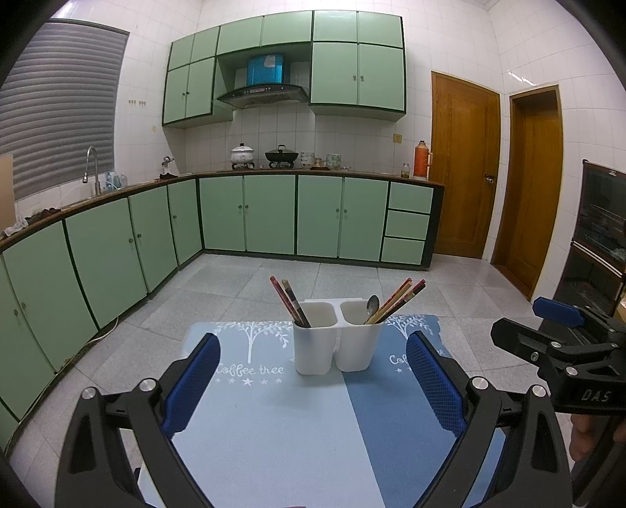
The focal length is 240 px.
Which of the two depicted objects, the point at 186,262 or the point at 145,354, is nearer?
the point at 145,354

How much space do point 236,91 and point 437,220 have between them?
80.37 inches

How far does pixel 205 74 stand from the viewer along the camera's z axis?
1.540 m

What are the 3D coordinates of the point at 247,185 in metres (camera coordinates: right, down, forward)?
(-0.548, -0.679, 1.881)

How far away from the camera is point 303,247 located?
2.056 m

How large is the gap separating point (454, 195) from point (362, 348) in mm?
2420

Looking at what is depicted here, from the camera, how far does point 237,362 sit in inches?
16.54

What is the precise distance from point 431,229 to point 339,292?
3.154ft

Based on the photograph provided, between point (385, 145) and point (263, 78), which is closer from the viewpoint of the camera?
point (263, 78)

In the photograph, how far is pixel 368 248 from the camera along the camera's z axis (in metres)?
1.970

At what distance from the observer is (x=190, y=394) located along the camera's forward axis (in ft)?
0.244

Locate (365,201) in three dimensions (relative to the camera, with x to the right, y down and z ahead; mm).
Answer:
(407, -510, 1807)

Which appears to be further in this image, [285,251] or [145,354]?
[285,251]

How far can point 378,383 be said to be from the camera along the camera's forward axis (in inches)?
15.24

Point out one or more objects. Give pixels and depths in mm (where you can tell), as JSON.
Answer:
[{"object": "white two-compartment utensil holder", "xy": [337, 340], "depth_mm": 391}, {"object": "dark glass-fronted appliance", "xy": [599, 235]}, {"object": "grey tiled floor", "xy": [243, 281], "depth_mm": 1730}, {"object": "blue two-tone mat", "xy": [282, 422], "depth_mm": 311}, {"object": "metal spoon", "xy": [372, 307]}]

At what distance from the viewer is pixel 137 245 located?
126.4 centimetres

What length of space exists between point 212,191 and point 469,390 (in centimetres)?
222.4

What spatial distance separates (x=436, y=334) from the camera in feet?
1.669
